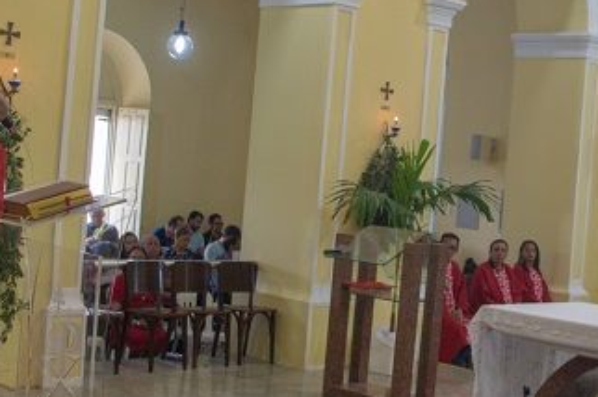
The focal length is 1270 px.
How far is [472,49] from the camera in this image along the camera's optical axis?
16779 mm

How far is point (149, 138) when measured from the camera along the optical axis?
16.1 m

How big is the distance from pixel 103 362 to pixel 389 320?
241cm

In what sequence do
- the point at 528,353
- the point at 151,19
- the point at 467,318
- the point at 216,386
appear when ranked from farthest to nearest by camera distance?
the point at 151,19
the point at 467,318
the point at 216,386
the point at 528,353

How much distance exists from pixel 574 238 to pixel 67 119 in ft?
18.5

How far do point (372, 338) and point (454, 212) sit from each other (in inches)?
266

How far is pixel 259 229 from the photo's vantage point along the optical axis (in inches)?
407

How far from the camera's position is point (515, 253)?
13417mm

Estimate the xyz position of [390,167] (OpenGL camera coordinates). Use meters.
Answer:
(0.74, 0.25, -10.20)

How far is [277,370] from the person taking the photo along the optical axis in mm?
9908

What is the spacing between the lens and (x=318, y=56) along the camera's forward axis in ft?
32.7

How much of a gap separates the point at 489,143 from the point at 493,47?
129 centimetres

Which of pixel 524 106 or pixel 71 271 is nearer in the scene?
pixel 71 271

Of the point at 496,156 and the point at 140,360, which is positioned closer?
the point at 140,360

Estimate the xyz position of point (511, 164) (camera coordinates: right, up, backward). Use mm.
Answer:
(2104, 339, -12464)

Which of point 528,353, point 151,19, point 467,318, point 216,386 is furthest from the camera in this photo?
point 151,19

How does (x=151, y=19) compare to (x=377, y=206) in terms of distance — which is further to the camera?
(x=151, y=19)

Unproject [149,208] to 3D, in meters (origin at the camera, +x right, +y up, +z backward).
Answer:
(-1.88, -0.12, -16.34)

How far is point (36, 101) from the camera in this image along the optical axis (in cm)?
823

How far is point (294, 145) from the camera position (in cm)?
1015

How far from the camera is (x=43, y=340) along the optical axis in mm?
4723

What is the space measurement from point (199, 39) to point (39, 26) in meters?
8.23

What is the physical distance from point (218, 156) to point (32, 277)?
12005 mm
